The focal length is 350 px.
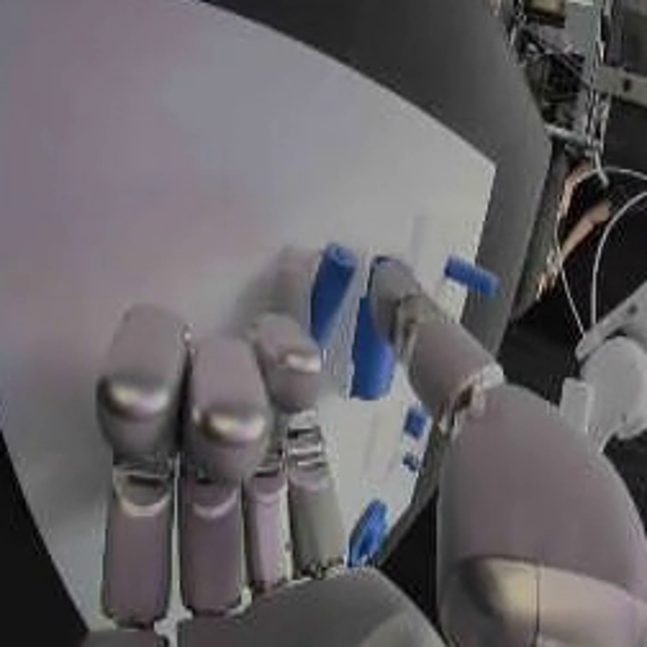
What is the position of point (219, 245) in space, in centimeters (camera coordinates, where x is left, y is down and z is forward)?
(3.7, -2.3, 12.2)

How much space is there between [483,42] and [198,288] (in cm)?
27.2

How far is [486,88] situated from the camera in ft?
0.856

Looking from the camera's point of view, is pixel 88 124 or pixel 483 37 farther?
pixel 483 37

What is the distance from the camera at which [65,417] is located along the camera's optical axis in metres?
0.092

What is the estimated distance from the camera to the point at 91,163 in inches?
3.20

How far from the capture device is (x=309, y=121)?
5.33 inches

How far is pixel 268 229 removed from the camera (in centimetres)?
13.6

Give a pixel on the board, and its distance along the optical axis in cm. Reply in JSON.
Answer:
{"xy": [129, 142], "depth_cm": 8.8}

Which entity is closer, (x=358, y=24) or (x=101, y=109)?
(x=101, y=109)

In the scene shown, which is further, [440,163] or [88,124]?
[440,163]

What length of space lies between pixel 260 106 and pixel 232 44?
21mm

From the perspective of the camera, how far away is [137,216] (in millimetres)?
96

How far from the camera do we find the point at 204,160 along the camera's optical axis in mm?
108

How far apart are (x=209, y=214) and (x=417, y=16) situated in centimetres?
15.2

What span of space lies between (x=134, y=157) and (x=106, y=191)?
1.1 centimetres

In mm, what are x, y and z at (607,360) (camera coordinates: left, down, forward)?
(-307, 24, 296)

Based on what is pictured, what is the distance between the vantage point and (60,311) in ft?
0.278
